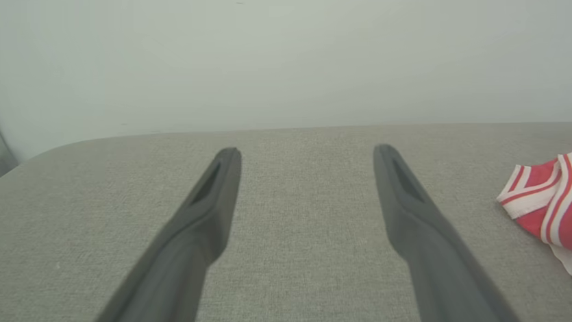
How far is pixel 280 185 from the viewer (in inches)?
14.24

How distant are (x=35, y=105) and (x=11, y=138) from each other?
0.11 metres

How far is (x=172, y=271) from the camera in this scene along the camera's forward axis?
7.0 cm

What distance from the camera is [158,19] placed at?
0.60 metres

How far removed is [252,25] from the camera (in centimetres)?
59.5

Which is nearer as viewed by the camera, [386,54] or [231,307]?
[231,307]

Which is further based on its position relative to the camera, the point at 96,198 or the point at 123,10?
the point at 123,10

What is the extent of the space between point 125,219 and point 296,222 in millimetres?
164

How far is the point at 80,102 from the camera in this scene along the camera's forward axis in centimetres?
69.8

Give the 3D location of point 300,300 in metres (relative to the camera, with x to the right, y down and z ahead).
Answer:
(0.011, 0.098, 0.245)

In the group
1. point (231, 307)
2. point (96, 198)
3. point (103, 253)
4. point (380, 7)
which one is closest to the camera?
point (231, 307)

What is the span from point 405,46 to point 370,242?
0.45 m

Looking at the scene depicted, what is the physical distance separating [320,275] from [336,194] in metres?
0.10

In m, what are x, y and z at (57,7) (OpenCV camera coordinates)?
(-0.405, -0.272, 0.604)

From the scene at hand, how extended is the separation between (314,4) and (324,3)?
0.67 inches

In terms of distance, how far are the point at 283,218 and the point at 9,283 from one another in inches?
8.81

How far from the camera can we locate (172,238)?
0.08 m

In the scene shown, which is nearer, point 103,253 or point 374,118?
point 103,253

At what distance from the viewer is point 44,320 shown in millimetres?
255

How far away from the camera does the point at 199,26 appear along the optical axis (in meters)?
0.60

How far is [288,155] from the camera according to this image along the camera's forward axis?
41.8 cm

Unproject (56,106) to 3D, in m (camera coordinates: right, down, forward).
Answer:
(-0.460, -0.111, 0.707)

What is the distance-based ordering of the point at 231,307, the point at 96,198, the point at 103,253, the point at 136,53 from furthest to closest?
the point at 136,53
the point at 96,198
the point at 103,253
the point at 231,307
